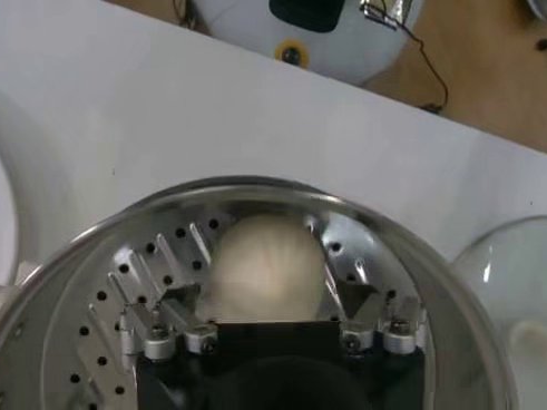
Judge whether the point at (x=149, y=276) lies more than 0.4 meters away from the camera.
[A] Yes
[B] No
[B] No
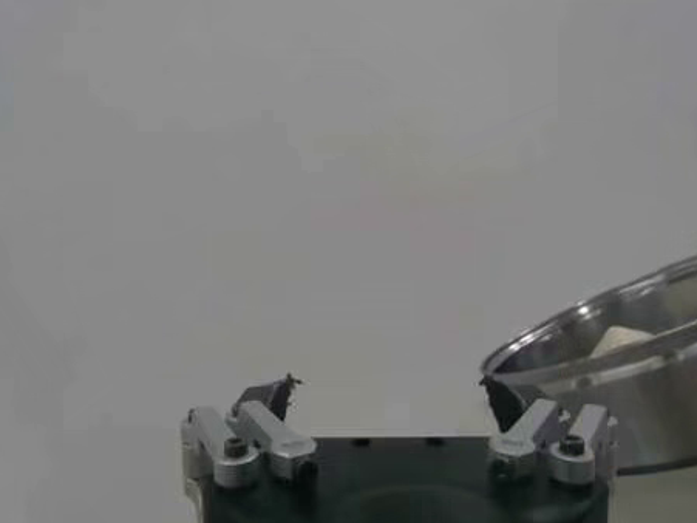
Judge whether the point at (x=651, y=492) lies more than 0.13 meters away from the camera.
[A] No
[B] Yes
[B] Yes
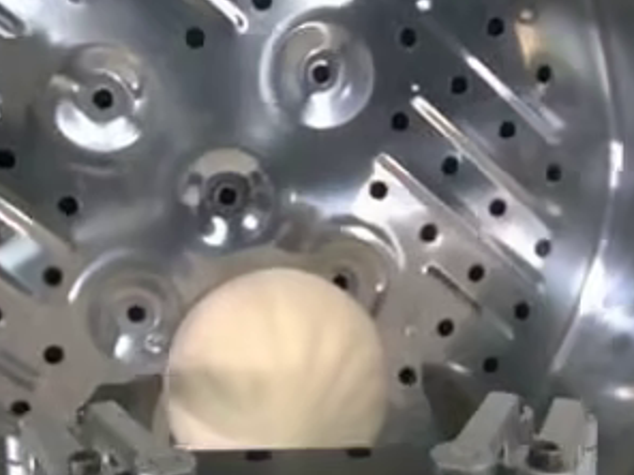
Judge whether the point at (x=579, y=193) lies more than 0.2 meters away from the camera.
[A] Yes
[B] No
[A] Yes
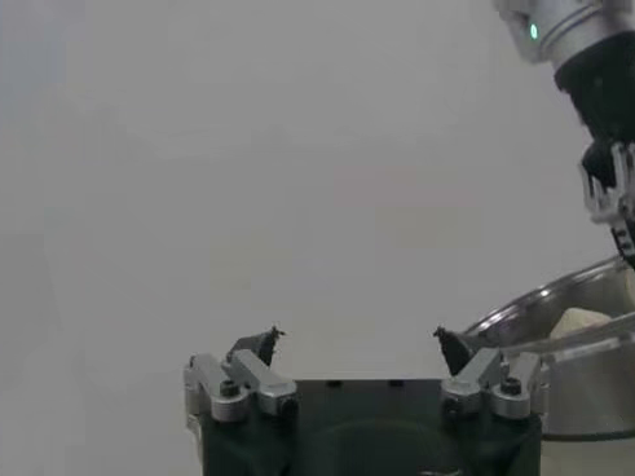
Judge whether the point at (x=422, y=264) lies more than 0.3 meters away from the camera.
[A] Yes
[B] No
[A] Yes
